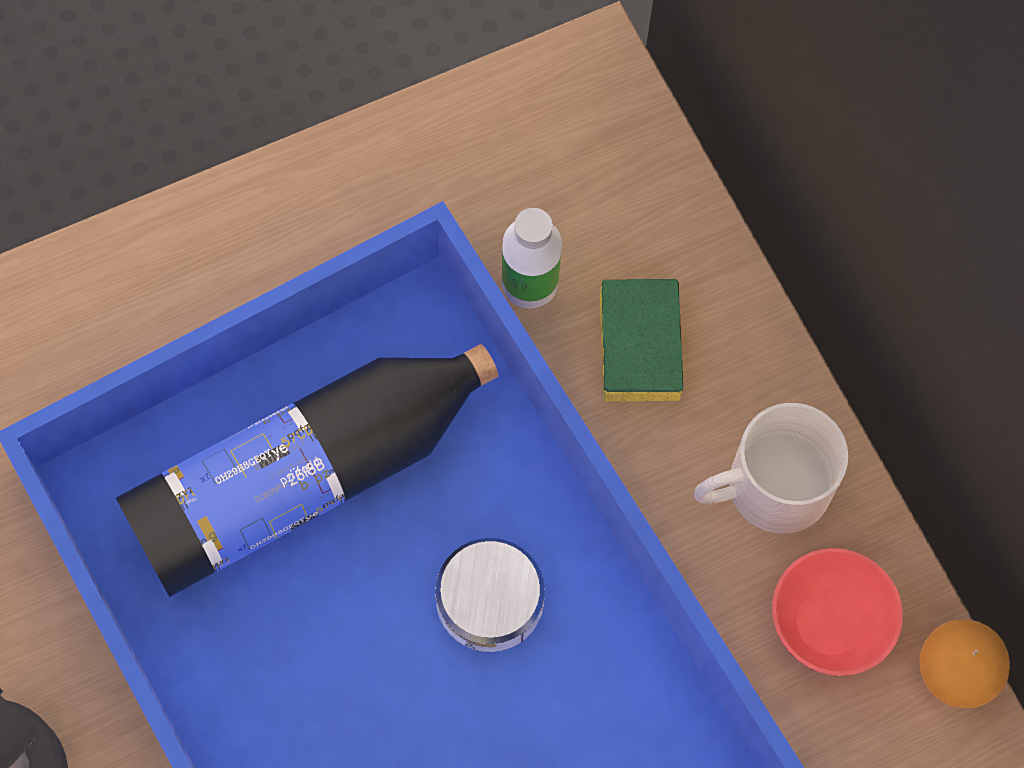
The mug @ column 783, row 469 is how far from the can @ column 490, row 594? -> Roughly 27 centimetres.
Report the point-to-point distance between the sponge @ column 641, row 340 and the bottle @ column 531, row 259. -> Roughly 12 centimetres.
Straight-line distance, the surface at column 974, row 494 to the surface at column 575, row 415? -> Roughly 33 centimetres.
